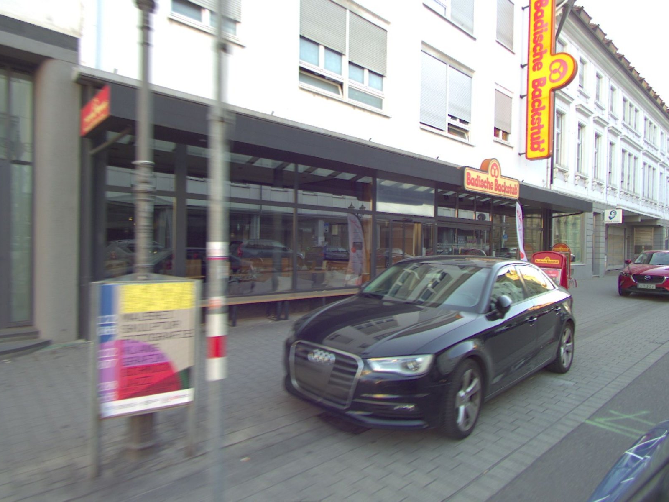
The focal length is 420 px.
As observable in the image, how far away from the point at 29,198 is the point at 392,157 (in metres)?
6.07

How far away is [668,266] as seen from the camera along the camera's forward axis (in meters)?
13.6

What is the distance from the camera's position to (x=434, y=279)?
4.54 m

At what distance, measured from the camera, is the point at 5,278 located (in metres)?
5.53

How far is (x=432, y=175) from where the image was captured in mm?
8986

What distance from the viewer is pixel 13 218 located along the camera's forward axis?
5.58 m

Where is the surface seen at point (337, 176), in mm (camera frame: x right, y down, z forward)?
(63, -1921, 11169)

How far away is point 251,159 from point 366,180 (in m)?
2.94

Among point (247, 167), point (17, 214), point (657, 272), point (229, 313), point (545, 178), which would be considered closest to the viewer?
point (17, 214)

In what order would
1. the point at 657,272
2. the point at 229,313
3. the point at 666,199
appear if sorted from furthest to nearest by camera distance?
the point at 666,199 > the point at 657,272 > the point at 229,313

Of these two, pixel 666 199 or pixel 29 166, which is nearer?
pixel 29 166

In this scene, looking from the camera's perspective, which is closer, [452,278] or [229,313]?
[452,278]

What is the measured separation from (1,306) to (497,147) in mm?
14072

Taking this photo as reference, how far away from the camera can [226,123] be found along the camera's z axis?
6.41 feet

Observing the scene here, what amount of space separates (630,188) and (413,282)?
26506 mm

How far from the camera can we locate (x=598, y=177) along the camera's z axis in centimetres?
2168

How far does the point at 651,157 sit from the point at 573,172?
50.0 ft

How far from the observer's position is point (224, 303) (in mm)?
6906

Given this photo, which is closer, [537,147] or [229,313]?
[229,313]

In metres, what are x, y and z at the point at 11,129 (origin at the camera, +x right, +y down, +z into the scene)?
(-4.54, -1.64, 5.51)

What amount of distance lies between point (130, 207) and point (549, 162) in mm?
16507

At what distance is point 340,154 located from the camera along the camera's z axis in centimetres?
704

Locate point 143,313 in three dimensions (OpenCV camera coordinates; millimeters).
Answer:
(-3078, 977, 6480)
